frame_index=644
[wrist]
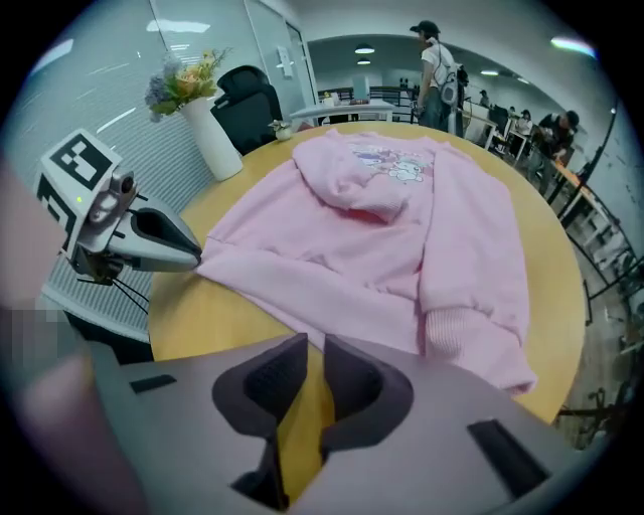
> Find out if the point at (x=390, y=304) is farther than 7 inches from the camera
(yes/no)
no
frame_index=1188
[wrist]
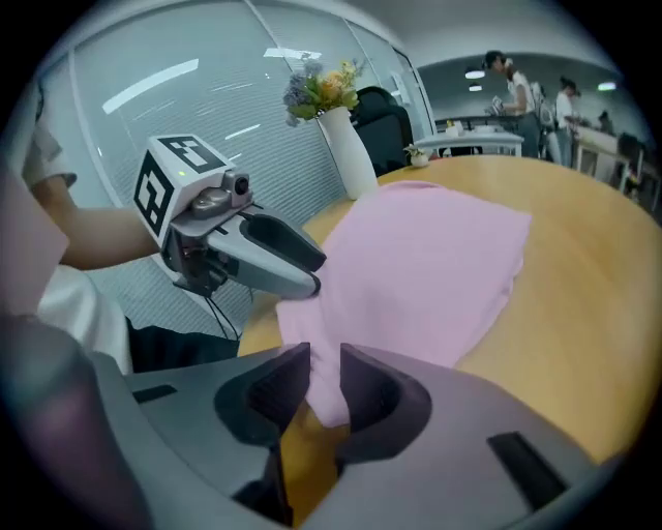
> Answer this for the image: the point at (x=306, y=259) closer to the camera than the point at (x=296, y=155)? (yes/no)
yes
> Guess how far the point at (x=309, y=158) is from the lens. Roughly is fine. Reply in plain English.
I'd say 31 inches.
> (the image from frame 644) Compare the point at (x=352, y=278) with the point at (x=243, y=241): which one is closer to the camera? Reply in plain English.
The point at (x=352, y=278) is closer.
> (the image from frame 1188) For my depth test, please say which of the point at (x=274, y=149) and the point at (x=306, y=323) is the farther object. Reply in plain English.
the point at (x=274, y=149)
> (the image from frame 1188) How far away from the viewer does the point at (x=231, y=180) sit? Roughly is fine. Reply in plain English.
Somewhere near 5 inches.
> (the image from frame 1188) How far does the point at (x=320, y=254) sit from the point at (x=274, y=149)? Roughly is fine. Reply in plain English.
Roughly 32 inches in a straight line.
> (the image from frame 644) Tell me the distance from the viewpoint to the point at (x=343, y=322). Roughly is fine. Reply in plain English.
Estimated at 4 inches.
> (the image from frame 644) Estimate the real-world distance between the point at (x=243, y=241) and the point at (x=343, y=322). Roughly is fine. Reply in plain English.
6 inches or so.
